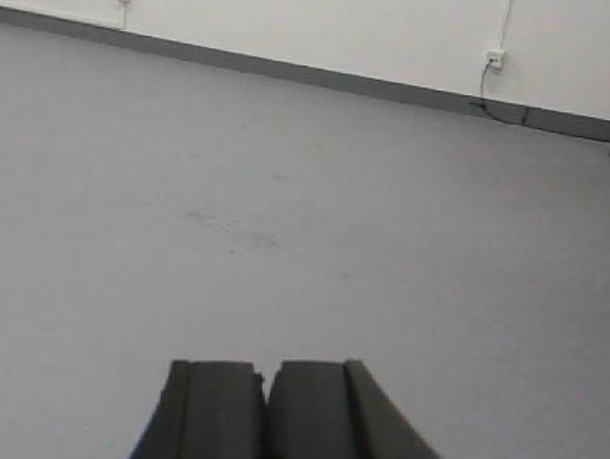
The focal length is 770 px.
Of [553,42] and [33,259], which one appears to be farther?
[553,42]

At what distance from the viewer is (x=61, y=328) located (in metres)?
1.763

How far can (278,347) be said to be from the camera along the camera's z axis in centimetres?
181.0

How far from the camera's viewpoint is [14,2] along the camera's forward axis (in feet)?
15.189

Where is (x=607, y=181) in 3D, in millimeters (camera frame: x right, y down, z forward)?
(1235, -197, 3259)

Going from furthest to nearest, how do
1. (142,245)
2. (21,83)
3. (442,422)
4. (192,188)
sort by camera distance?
(21,83)
(192,188)
(142,245)
(442,422)

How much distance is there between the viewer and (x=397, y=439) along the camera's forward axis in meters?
0.121

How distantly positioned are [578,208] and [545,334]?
40.71 inches

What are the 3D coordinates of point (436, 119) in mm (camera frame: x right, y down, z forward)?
(638, -544, 3836)

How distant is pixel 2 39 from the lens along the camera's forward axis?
13.994 feet

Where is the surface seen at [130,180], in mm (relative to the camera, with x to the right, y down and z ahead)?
(-605, -169, 2623)

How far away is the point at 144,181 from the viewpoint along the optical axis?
263.9cm

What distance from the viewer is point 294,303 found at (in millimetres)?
2000

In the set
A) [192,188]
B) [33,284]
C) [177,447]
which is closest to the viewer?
[177,447]

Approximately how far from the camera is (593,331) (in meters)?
2.083

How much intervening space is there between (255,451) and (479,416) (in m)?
1.640

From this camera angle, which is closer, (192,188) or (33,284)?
(33,284)

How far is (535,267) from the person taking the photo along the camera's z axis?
2.403 metres

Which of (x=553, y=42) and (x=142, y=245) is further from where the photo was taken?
(x=553, y=42)

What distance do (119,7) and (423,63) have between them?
70.63 inches

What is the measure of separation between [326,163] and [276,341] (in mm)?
1331

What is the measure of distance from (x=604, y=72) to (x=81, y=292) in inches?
112.50

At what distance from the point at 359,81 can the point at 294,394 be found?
4093 mm
